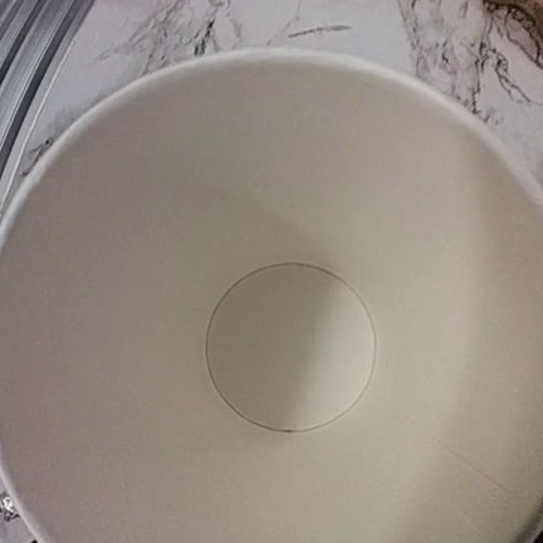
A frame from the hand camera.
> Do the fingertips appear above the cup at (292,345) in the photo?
no
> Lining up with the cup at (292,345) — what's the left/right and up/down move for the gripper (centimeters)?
0.2 cm to the right; 0.3 cm up
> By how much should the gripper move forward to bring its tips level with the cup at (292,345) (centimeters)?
4.7 cm
